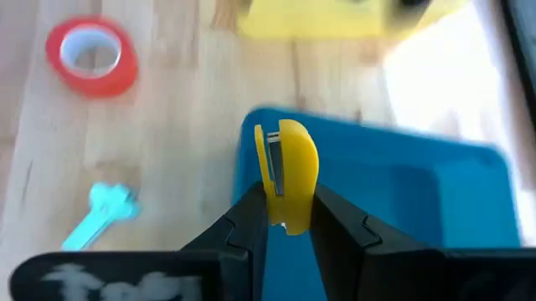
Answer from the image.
1. Jaw opening for the red roll?
A: 9 centimetres B: 12 centimetres C: 6 centimetres
C
2. Tell me how far into the scene the red roll sits, measured from the camera.
A: 121 centimetres B: 69 centimetres C: 39 centimetres D: 22 centimetres
D
